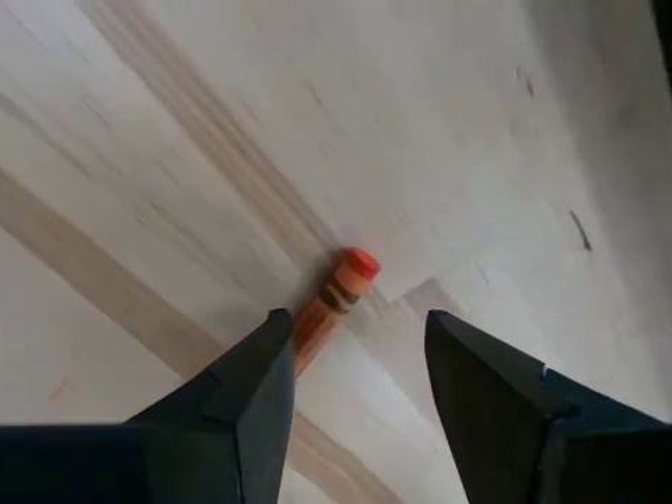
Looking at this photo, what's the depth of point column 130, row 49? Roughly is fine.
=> Around 8 cm
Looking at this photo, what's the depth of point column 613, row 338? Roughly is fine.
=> Around 14 cm
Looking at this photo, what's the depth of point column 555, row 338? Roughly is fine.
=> Around 14 cm
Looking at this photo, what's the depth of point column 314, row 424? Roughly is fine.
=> Around 14 cm
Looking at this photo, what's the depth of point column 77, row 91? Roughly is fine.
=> Around 8 cm
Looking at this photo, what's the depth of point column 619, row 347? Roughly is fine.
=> Around 15 cm
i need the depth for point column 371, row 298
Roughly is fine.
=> Around 12 cm
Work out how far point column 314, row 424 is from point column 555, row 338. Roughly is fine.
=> Around 8 cm
